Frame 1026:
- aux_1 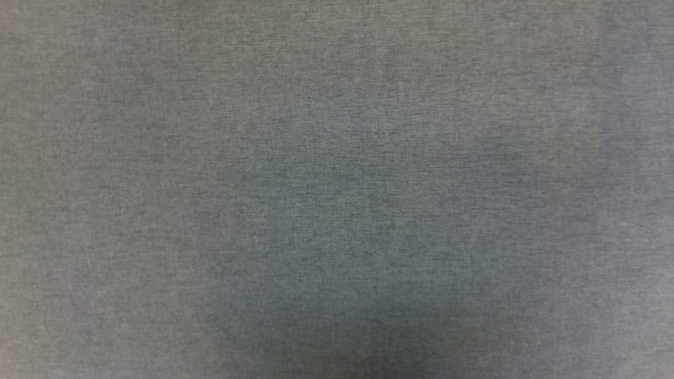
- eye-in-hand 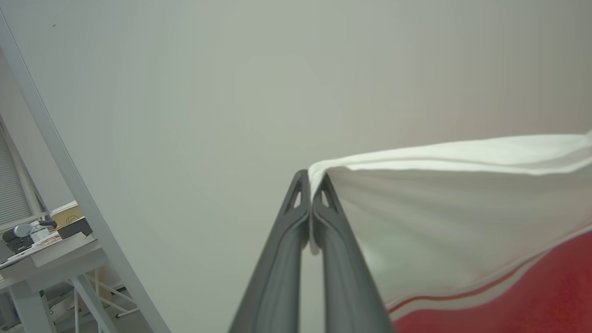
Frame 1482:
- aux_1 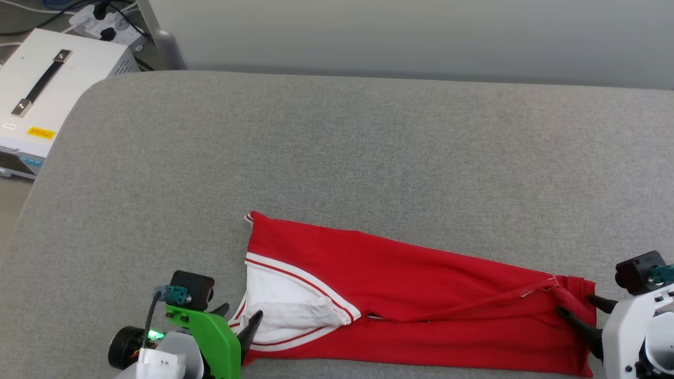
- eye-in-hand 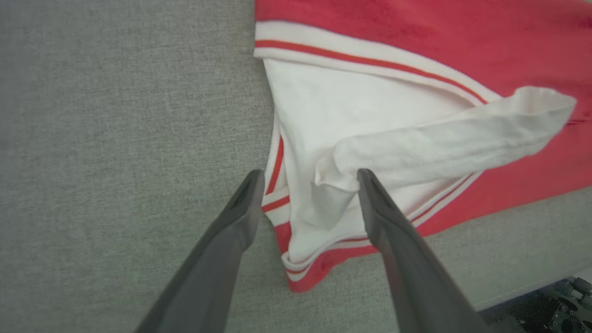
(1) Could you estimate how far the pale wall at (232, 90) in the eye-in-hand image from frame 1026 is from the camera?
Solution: 300 mm
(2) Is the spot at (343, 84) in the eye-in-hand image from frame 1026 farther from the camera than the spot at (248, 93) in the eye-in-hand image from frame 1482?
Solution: yep
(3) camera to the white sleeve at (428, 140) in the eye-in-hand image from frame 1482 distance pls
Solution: 119 mm
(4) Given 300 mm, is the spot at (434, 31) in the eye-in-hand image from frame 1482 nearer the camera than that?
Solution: yep
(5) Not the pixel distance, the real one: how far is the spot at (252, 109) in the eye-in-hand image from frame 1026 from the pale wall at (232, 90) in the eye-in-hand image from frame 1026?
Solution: 34 mm
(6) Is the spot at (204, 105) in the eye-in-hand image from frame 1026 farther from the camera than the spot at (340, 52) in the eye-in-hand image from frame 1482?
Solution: yep
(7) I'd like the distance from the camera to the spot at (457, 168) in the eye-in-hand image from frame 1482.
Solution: 122 mm
